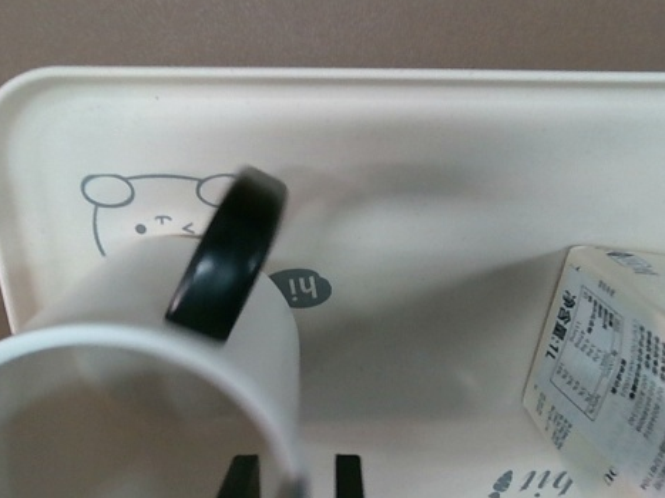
The additional distance from the camera to the cup seen at (86, 401), beyond the spot at pixel (275, 397), is 6.9cm.
Comparing the spot at pixel (537, 205) with the spot at pixel (254, 212), the object at greater depth is the spot at pixel (537, 205).
The tray seen at (442, 145) is at a depth of 19.5cm.
Measured from the camera, the farther of the spot at pixel (341, 464) and the spot at pixel (400, 191) is the spot at pixel (400, 191).
The distance between the camera and the spot at pixel (22, 450) comes out to 16.9cm.
The tray seen at (442, 145) and the cup seen at (86, 401) sit about 16.4cm from each other.
